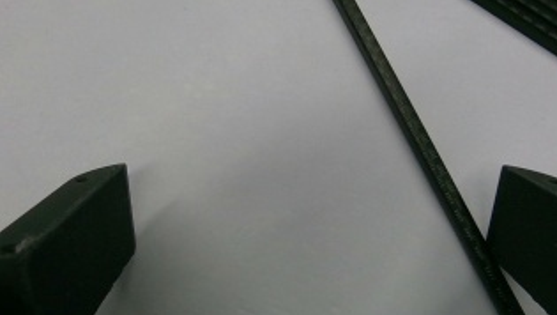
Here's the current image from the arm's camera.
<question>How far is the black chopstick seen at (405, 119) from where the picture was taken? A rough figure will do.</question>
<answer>11 centimeters</answer>
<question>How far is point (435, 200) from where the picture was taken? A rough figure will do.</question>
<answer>10 centimeters</answer>
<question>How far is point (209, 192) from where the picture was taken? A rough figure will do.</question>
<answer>10 centimeters</answer>
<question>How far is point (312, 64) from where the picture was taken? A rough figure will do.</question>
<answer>12 centimeters</answer>
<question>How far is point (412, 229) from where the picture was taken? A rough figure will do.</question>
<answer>10 centimeters</answer>
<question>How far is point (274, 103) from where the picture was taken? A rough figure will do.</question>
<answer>12 centimeters</answer>
